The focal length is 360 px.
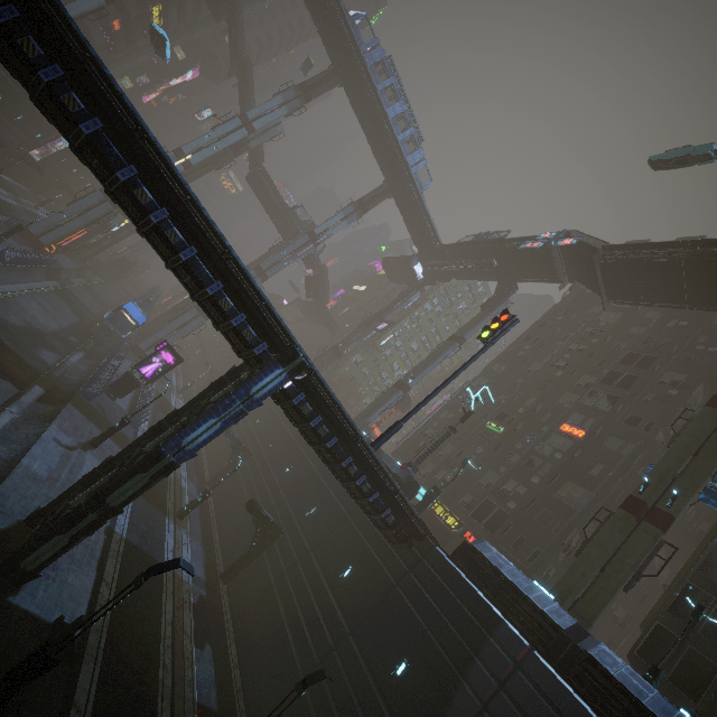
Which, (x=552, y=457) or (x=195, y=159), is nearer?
(x=552, y=457)

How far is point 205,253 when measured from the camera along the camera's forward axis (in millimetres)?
12062

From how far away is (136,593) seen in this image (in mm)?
16312

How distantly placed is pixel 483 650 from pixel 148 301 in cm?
4807

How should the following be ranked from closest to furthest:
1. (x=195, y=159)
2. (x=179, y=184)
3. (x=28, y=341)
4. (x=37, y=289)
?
(x=179, y=184) < (x=28, y=341) < (x=37, y=289) < (x=195, y=159)

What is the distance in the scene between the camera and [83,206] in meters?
38.8

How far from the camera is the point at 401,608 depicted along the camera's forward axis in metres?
17.3

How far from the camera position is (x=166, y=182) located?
1099 cm

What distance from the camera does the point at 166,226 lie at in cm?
1145

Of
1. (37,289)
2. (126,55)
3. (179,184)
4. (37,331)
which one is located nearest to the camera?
(179,184)

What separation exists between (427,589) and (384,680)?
399 cm

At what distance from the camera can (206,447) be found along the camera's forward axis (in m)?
42.9

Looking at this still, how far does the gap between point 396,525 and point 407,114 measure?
49207mm

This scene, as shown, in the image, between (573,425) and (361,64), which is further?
(361,64)

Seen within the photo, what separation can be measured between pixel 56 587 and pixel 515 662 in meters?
17.4

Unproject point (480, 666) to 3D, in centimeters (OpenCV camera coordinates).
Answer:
(482, 1218, 1420)

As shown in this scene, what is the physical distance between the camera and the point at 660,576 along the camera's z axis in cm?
3716

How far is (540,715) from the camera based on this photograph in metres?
12.4

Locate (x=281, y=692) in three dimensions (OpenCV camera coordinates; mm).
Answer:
(-3686, 16062, 17219)

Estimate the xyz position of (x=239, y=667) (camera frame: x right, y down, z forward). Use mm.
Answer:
(-6381, 16506, 19172)

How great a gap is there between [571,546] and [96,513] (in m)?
31.2

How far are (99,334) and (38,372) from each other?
549 inches
